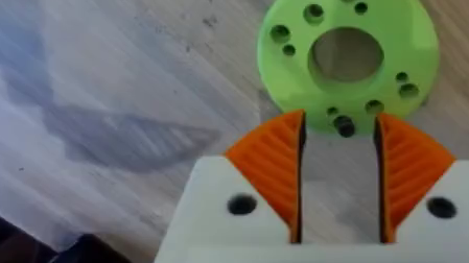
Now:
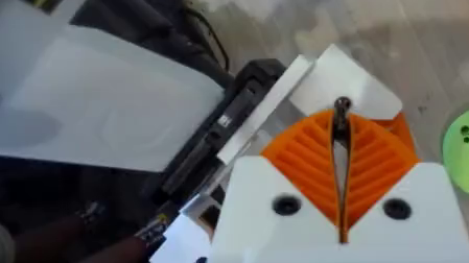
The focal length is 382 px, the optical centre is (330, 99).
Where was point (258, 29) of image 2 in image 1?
out of view
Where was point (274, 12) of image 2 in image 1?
out of view
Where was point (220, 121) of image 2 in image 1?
out of view
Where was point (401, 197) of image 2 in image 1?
on the gripper
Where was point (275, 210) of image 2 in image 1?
on the gripper
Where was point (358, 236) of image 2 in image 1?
on the gripper
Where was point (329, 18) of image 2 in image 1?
out of view
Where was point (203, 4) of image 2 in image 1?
out of view
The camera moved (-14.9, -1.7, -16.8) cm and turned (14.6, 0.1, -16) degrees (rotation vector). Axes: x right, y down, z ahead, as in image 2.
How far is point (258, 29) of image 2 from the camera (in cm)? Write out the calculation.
Match in image 1: out of view, so can't triangulate
Depth by eye ≈ 39.6 cm
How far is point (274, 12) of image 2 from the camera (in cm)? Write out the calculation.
Match in image 1: out of view, so can't triangulate
Depth by eye ≈ 38.9 cm
